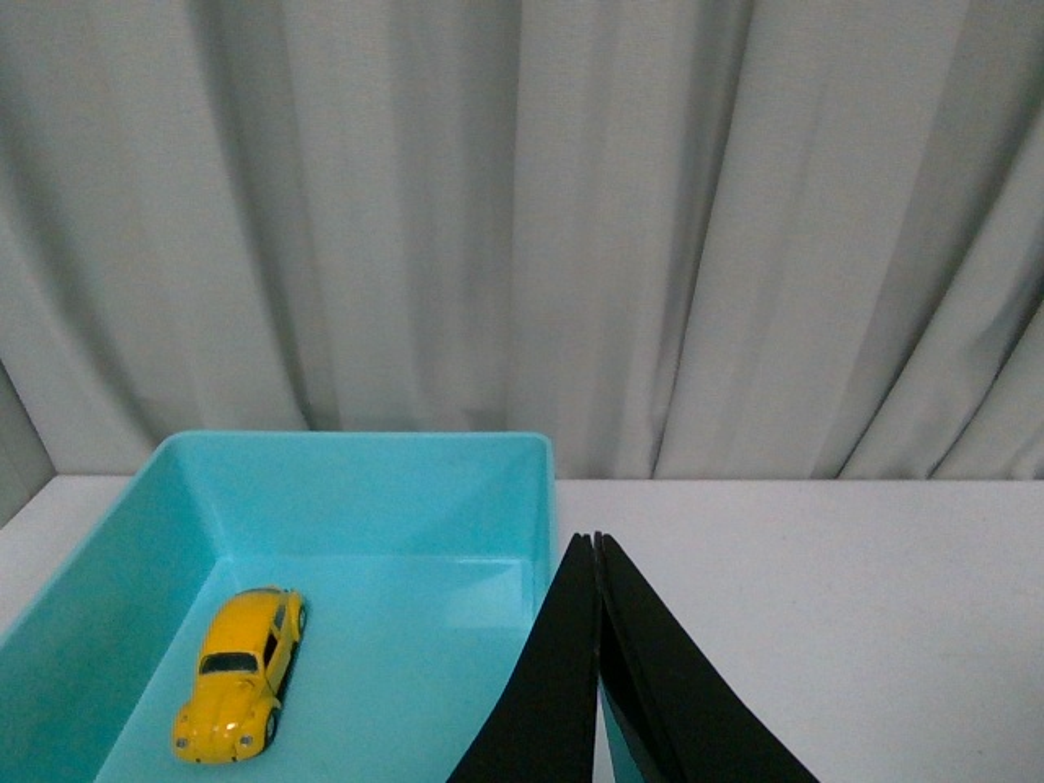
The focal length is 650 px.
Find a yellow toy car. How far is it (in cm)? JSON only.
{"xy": [242, 674], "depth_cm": 34.0}
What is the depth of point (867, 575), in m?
0.46
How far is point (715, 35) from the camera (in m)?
0.37
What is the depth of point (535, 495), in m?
0.43
